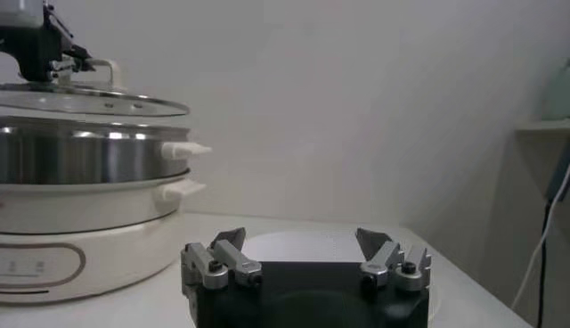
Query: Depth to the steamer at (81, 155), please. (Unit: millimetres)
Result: 335
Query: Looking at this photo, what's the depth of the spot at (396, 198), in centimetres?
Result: 80.3
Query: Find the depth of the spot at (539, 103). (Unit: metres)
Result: 0.785
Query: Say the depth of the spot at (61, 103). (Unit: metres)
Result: 0.335
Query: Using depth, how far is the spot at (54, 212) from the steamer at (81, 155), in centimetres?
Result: 7.2
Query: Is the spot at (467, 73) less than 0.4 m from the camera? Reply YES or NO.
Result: NO
